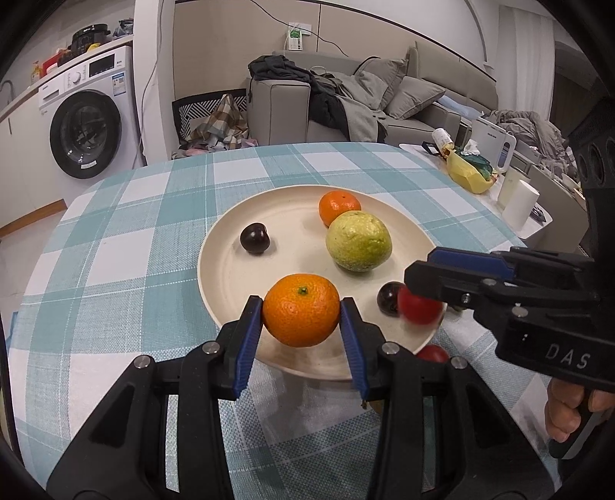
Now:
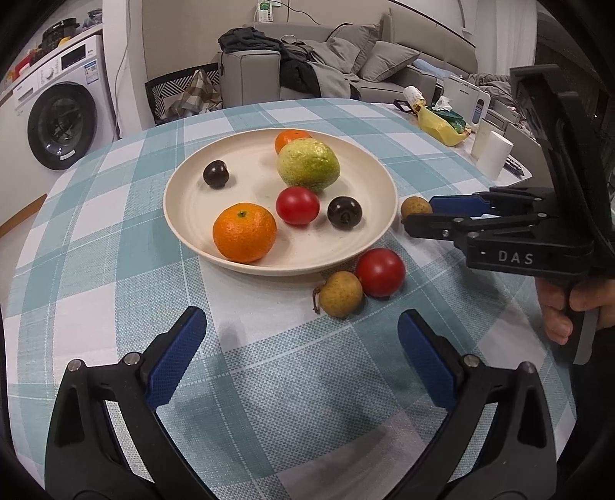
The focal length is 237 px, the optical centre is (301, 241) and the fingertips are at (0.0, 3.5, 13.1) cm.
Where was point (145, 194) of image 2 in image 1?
[171, 245]
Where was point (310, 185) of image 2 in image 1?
[362, 267]
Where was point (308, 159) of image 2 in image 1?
[364, 240]
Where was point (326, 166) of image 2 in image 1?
[381, 249]
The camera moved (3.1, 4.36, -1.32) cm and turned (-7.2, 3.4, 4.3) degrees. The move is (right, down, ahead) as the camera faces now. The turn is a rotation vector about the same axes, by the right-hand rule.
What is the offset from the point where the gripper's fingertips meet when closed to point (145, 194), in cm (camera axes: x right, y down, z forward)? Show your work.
Match in image 1: (171, 245)
Lens distortion: too large to triangulate
Estimated depth ≈ 23.2 cm
Right of the camera ≈ -18.4 cm
Down from the camera ≈ -5.7 cm
Offset = (right, down, depth) - fingertips = (-18.4, -5.7, 23.2) - (0.0, 3.5, 13.1) = (-18.4, -9.2, 10.1) cm
If I closed now, would that point be between the fingertips? no
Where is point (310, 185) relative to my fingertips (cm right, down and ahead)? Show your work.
Match in image 1: (362, 267)
Lens distortion: small
Corrected for the turn = (362, 267) rotated by (7.2, -3.4, -4.3) degrees = (348, 233)
Shift in y = 233 - 185 = 48 px
Pixels from centre = 233 - 241 = -8 px
Depth = (focal length × move down - pixels from centre × move ahead) / shift = (237 × 4.36 - (-8) × (-1.32)) / 48 = (1033.32 - 10.56) / 48 = 1022.76 / 48 = 21.3 cm
Right of the camera = (x - centre x) × depth / focal length = (310 - 301) × 21.3 / 237 = 0.8 cm
Down from the camera = (y - centre y) × depth / focal length = (185 - 241) × 21.3 / 237 = -5.0 cm
Offset = (right, down, depth) - fingertips = (0.8, -5.0, 21.3) - (0.0, 3.5, 13.1) = (0.8, -8.5, 8.2) cm
If I closed now, would that point be between the fingertips? no
